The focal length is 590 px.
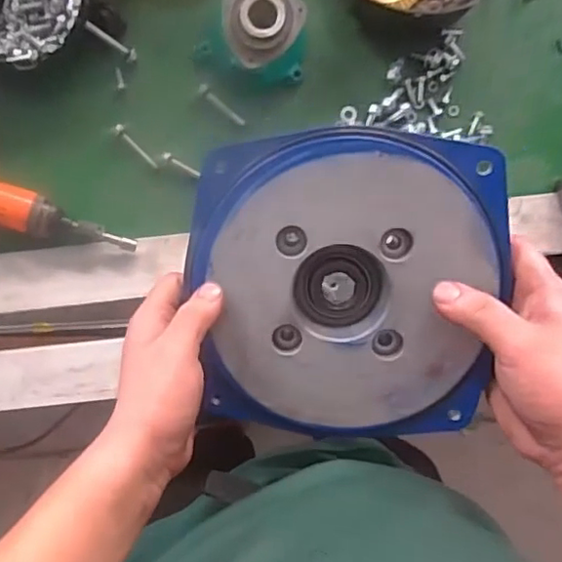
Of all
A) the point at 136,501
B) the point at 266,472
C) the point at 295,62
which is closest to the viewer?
the point at 136,501

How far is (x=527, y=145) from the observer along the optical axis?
0.67 m

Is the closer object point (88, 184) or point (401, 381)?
point (401, 381)

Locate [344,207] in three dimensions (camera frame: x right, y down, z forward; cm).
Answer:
(3.7, -4.4, 38.2)

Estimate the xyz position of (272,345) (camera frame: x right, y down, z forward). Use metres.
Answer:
(-0.008, 0.045, 0.397)

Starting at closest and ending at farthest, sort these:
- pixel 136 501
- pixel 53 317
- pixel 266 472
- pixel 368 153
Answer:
pixel 136 501 < pixel 368 153 < pixel 266 472 < pixel 53 317

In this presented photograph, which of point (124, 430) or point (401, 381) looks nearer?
point (124, 430)

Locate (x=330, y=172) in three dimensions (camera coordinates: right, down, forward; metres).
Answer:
(0.028, -0.066, 0.377)

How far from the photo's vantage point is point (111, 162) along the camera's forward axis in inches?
24.11

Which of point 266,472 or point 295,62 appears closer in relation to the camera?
point 266,472

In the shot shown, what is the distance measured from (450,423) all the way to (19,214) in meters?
0.42

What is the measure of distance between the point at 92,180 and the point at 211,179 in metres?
0.28

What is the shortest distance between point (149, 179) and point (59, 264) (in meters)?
0.13

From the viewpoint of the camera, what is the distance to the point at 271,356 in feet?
1.30

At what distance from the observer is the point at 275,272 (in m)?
0.39

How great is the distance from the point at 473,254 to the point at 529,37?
380 mm

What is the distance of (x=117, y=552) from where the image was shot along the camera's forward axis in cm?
33.9

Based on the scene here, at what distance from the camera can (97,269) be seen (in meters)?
0.59

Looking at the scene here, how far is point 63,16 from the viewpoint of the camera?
0.57m

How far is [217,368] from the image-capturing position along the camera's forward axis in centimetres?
40.3

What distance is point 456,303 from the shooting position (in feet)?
1.20

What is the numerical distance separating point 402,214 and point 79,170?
37.1 cm

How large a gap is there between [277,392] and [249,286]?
0.08m
